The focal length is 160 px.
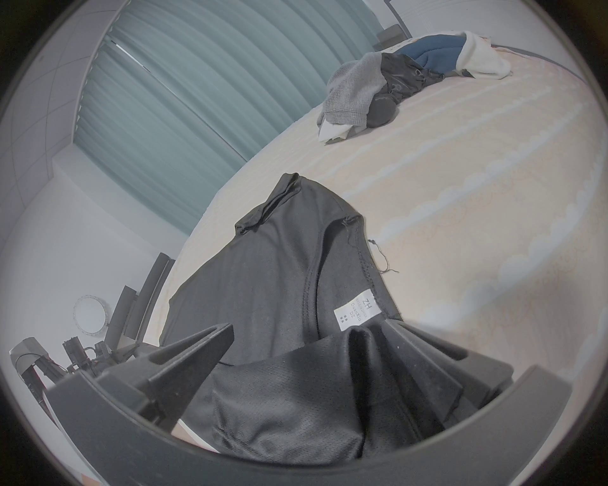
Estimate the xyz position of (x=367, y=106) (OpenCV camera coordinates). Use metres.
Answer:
(0.107, -0.228, 0.211)

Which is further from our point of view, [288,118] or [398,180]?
[288,118]

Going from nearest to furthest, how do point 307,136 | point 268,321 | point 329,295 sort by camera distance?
point 329,295, point 268,321, point 307,136

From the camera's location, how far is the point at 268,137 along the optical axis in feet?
4.247

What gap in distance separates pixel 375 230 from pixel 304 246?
7.7 cm

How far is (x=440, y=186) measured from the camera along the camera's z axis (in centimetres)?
11.6

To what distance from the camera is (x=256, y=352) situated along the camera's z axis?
0.141m

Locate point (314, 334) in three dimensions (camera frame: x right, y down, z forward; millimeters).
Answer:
(9, 71, 118)

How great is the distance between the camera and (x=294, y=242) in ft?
0.634

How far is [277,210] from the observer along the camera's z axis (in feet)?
0.875

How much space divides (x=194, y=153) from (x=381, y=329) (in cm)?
193.6

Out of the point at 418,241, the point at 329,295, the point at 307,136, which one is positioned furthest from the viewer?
the point at 307,136

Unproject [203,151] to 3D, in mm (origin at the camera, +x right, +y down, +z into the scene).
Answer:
(-982, -906, 1325)

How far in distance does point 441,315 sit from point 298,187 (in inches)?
9.69

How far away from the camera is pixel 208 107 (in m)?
1.020

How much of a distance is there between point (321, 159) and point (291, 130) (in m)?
0.747

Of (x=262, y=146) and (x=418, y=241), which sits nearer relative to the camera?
(x=418, y=241)

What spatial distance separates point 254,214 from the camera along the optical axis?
0.989 feet

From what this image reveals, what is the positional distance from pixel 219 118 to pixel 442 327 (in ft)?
5.715

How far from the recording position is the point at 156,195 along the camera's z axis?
1.626m

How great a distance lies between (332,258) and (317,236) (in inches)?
1.29

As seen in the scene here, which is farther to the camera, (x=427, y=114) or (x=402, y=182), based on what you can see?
(x=427, y=114)

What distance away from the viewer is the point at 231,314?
0.200 metres
